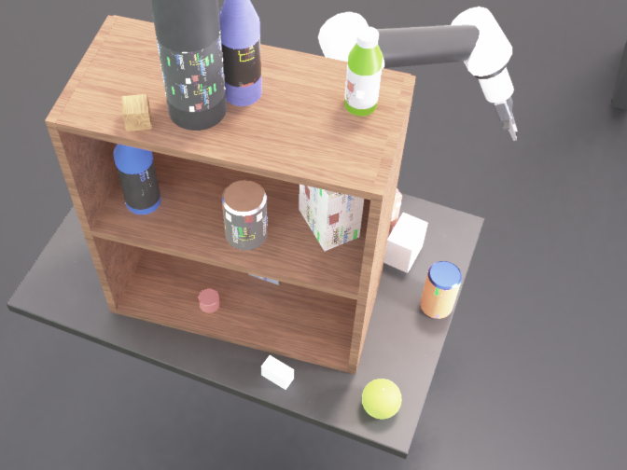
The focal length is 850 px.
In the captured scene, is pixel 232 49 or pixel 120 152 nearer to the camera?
pixel 232 49

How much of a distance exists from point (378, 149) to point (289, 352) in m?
0.57

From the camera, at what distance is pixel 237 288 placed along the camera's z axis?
174.4 cm

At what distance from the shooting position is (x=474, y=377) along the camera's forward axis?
260.7 cm

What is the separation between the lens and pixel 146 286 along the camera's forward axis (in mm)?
1741

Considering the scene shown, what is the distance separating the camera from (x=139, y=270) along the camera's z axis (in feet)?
5.78

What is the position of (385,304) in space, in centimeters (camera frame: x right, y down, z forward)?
(14.9, 14.4, 175.2)

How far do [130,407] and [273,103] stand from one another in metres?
1.51

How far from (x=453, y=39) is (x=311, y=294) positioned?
1.900 ft

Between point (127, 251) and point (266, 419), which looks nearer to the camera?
point (127, 251)

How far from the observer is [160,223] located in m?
1.49

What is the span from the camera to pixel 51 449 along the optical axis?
2436 mm

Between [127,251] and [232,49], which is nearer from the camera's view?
[232,49]

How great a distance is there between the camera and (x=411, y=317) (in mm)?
1736

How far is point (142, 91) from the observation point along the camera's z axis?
129.1 cm

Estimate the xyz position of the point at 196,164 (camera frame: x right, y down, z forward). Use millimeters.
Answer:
(-218, -131, 1571)

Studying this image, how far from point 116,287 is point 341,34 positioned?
661 millimetres
